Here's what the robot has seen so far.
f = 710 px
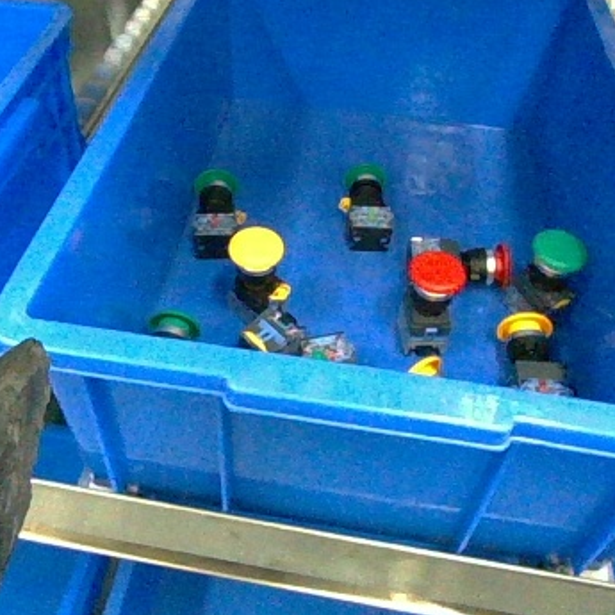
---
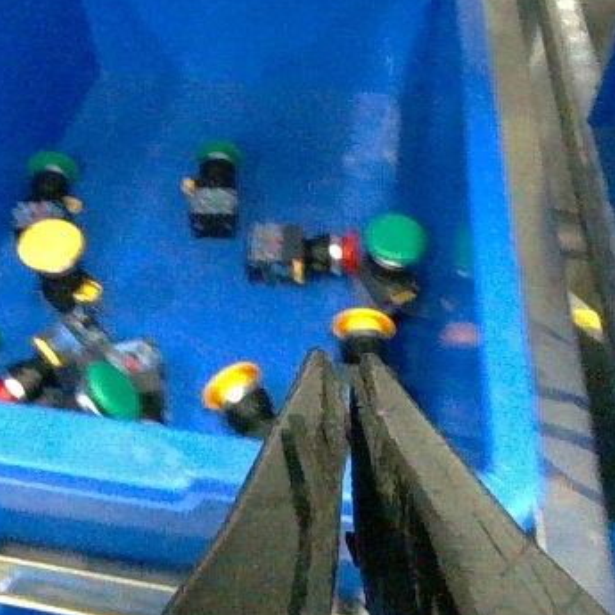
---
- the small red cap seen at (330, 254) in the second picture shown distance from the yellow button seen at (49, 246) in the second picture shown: 188 mm
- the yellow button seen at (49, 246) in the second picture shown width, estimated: 42 mm
